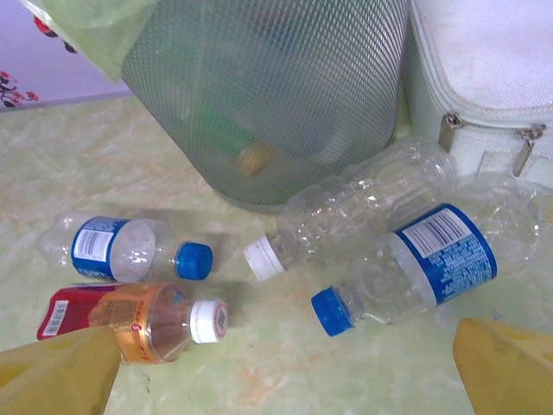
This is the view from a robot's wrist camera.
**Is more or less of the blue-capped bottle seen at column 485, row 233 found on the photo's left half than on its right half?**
less

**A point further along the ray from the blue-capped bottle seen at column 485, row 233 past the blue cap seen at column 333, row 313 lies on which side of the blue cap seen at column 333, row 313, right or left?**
left

